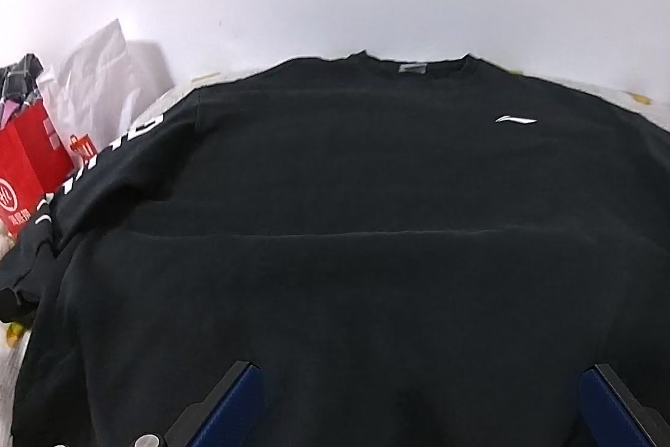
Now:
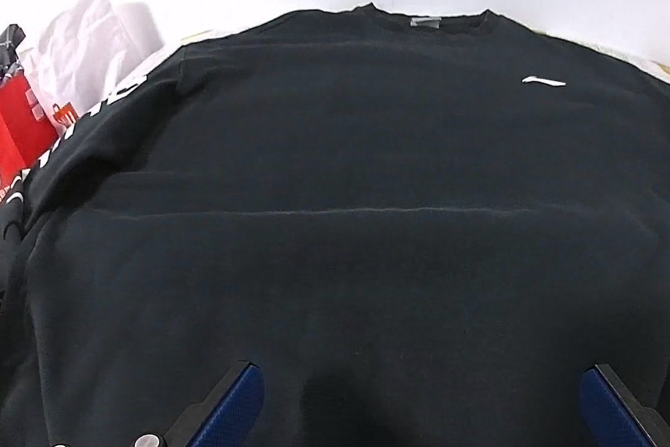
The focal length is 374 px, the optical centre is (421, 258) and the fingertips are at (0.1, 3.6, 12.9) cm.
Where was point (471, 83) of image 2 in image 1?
[451, 125]
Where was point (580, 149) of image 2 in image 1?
[544, 179]
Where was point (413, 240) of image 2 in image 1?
[402, 255]
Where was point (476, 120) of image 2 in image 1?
[455, 157]
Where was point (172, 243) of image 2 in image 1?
[202, 260]
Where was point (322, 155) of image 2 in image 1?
[326, 190]
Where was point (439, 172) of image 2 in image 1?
[423, 201]
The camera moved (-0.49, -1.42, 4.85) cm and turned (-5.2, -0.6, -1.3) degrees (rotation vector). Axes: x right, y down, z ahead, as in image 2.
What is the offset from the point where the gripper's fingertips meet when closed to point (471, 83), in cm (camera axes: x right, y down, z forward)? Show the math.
Same point in image 1: (451, 125)
Lens distortion: too large to triangulate
Depth ≈ 30.6 cm
Right of the camera ≈ 4.5 cm
Down from the camera ≈ -15.5 cm
From the fingertips = (right, down, depth) - fingertips = (4.5, -15.5, 30.6) - (0.1, 3.6, 12.9) = (4.4, -19.1, 17.7) cm
Is that point where the fingertips would close? no
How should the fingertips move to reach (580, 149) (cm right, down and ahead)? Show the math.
Same point in image 1: (544, 179)
Lens distortion: too large to triangulate
Depth ≈ 25.4 cm
Right of the camera ≈ 12.0 cm
Down from the camera ≈ -8.1 cm
From the fingertips = (right, down, depth) - fingertips = (12.0, -8.1, 25.4) - (0.1, 3.6, 12.9) = (11.9, -11.7, 12.5) cm
Is that point where the fingertips would close? no
